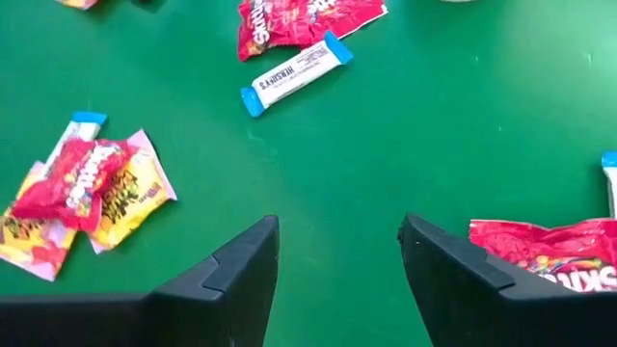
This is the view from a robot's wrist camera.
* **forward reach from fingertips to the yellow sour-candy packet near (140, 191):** 12.5 centimetres
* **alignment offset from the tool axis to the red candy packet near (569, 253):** right by 13.5 centimetres / down by 4.9 centimetres
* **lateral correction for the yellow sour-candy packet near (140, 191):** left
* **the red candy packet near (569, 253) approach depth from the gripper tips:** 5.4 centimetres
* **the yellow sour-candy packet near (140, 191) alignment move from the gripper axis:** left by 14.5 centimetres / down by 4.1 centimetres
